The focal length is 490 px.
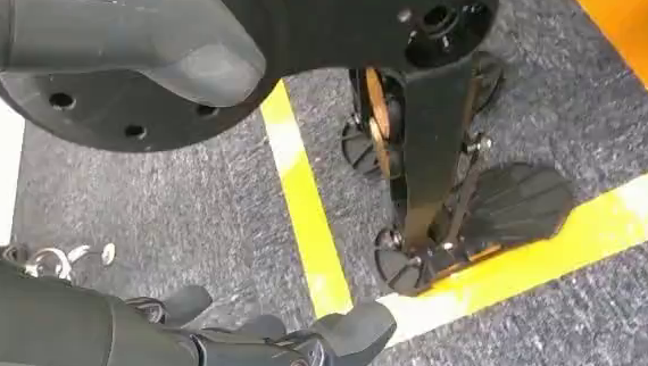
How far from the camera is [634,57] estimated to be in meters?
0.62

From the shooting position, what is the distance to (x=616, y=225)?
1.880 feet

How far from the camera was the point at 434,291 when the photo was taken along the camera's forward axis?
0.66 m

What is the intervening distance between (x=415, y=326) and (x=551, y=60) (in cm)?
38.6

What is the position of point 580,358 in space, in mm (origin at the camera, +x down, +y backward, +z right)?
(185, -548, 267)

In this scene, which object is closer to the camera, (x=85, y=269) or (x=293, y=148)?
(x=293, y=148)

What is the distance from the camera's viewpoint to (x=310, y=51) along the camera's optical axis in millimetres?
266

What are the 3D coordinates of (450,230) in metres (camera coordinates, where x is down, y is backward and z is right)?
(0.054, -0.585, 0.143)

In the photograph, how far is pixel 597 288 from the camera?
1.844 ft

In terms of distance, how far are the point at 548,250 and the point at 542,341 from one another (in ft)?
0.34

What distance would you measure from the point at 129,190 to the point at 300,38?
0.98 metres

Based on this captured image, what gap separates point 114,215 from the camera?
3.670 feet

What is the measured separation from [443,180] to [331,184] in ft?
1.19

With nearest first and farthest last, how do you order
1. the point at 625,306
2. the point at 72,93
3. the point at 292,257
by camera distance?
the point at 72,93 → the point at 625,306 → the point at 292,257

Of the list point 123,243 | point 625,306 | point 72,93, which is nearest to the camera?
point 72,93

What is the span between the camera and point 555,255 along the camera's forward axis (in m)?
0.59

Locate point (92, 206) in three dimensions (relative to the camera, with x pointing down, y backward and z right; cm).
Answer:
(5.9, -118.8, -58.9)

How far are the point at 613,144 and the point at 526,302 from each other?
0.673 feet

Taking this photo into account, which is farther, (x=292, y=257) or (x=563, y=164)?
(x=292, y=257)

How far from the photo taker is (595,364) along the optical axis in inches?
21.26

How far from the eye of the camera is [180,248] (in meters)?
0.95

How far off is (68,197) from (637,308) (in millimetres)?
1257

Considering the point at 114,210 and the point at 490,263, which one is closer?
the point at 490,263
